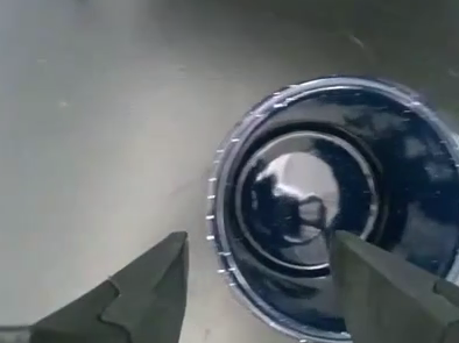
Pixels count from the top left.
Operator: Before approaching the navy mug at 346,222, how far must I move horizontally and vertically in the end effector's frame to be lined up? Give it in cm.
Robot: Right by 5.6 cm and down by 3.5 cm
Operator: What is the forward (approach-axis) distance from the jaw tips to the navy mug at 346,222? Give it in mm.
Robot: 93 mm
